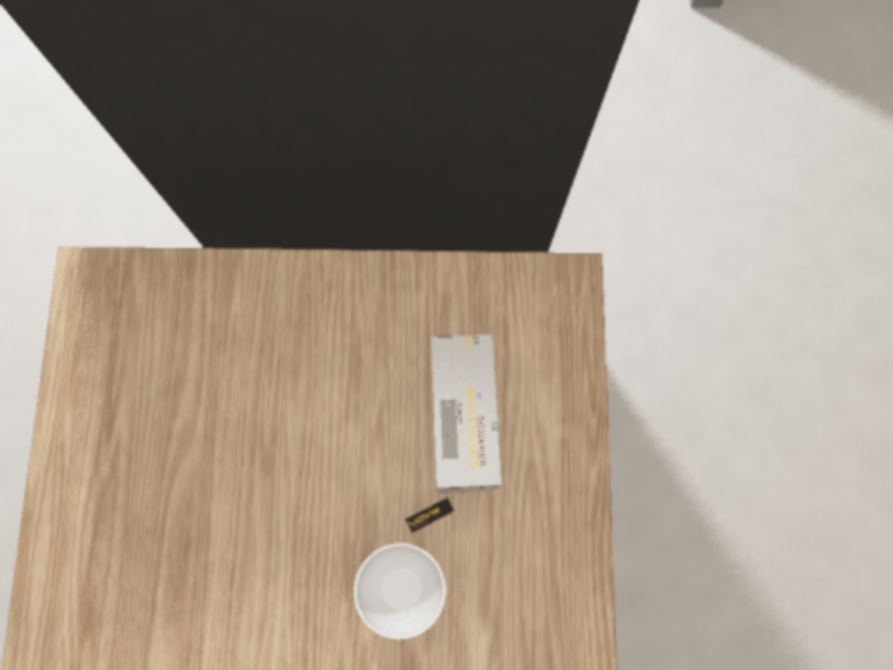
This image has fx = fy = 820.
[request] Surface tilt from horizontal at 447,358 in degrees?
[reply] 0°
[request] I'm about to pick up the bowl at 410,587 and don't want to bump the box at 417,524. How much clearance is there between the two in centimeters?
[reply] 1.8 centimeters
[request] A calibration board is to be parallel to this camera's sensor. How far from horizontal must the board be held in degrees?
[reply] 14°
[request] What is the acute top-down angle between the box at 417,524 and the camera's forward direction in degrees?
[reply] 63°
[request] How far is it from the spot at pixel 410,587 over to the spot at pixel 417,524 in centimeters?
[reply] 6.6 centimeters
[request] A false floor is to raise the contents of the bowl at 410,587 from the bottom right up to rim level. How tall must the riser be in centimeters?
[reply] 3.3 centimeters
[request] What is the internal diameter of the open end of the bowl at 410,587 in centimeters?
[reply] 8.8 centimeters
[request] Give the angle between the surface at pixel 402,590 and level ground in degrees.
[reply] 0°
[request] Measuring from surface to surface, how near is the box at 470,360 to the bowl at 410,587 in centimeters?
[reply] 6.0 centimeters
